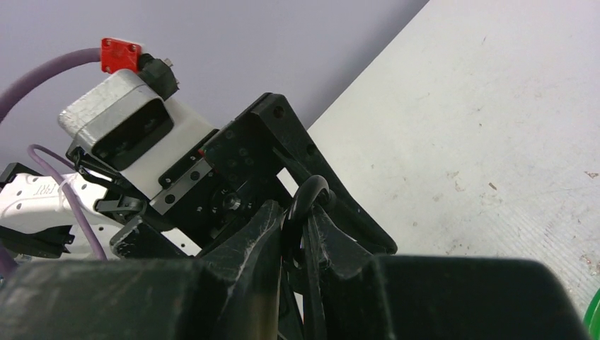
[request] Between point (252, 208) and point (526, 251), what's closest to the camera?
[reply] Point (252, 208)
[request] What is the depth value of point (511, 51) (cm)? Round it.
[reply] 45 cm
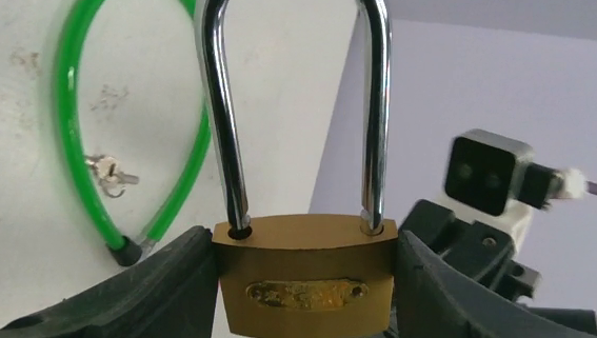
[request] Between point (126, 140) and point (561, 278), what's closest to the camera?
[reply] Point (126, 140)
[request] What is the depth value of point (585, 329) (cm)? Round it.
[reply] 25 cm
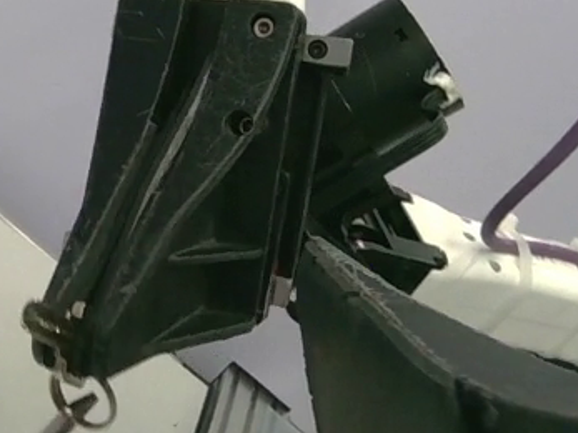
[request] Between point (55, 75) and point (235, 273), what's closest to the camera?
[reply] Point (235, 273)
[request] What is the depth value of point (402, 25) (cm)? Round it.
[reply] 29 cm
